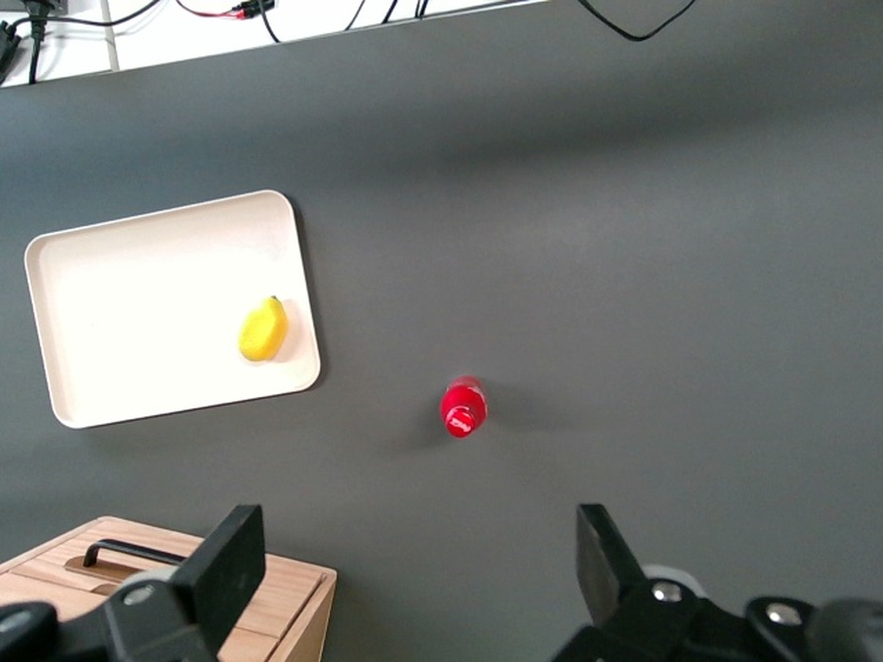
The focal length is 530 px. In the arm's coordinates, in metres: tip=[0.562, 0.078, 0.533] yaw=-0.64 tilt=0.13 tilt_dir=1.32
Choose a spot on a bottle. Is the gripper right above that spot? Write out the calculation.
Bottle: at (464, 403)
Spot straight below the gripper: (463, 367)
Offset right in the image ≈ 0.005 m
Offset up in the image ≈ -0.026 m
Image right, in the arm's axes = (cos(yaw), sin(yaw)) = (cos(-0.64), sin(-0.64)) = (0.802, -0.597)
Image up, in the arm's axes = (-sin(yaw), cos(yaw)) = (0.597, 0.802)
Move = offset right · image right + offset up · image up = 0.005 · (0.802, -0.597) + (-0.026) · (0.597, 0.802) = (-0.012, -0.024) m
Target = tip + move = (0.562, 0.078) + (-0.012, -0.024) = (0.550, 0.054) m
Length of the move = √((-0.012)² + (-0.024)²) = 0.027 m
Lined up (within 0.02 m)? 0.027 ≥ 0.02, so no
